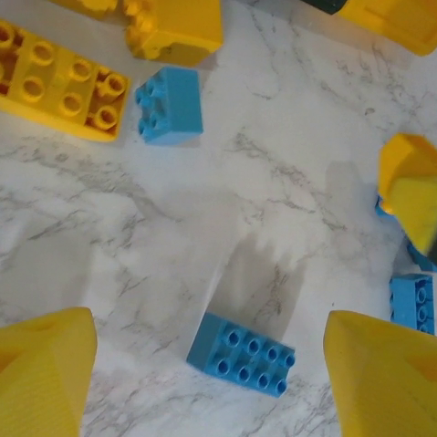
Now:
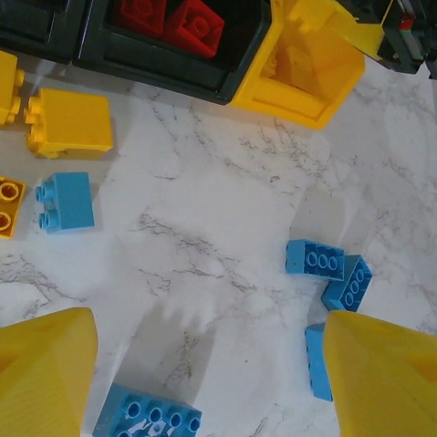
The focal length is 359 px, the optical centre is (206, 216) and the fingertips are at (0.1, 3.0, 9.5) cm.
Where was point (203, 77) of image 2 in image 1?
out of view
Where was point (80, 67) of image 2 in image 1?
out of view
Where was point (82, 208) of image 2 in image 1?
[192, 111]
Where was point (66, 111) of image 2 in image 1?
out of view
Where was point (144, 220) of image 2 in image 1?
[240, 140]
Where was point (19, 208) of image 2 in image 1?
[123, 107]
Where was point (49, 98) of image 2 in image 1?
out of view
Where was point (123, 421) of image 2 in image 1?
[221, 350]
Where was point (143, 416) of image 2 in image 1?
[241, 347]
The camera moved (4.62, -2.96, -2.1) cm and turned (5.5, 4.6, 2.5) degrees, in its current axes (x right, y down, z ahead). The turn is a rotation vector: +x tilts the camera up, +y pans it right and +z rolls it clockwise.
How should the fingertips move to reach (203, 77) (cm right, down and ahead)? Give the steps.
Match in image 1: out of view, so can't triangulate
Depth by eye ~ 25.6 cm
Right of the camera = (x - centre x) * depth / focal length = (203 - 206) * 25.6 / 359 = -0.2 cm
Down from the camera = (y - centre y) * depth / focal length = (77 - 216) * 25.6 / 359 = -9.9 cm
Offset = (right, down, depth) - fingertips = (-0.2, -9.9, 25.6) - (0.1, 3.0, 9.5) = (-0.3, -12.9, 16.1) cm
Between the fingers? no
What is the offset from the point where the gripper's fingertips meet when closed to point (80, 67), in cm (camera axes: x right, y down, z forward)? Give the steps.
Match in image 1: out of view, so can't triangulate
Depth by eye ~ 21.9 cm
Right of the camera ~ -7.8 cm
Down from the camera ~ -9.2 cm
Offset = (right, down, depth) - fingertips = (-7.8, -9.2, 21.9) - (0.1, 3.0, 9.5) = (-7.9, -12.2, 12.4) cm
Between the fingers? no
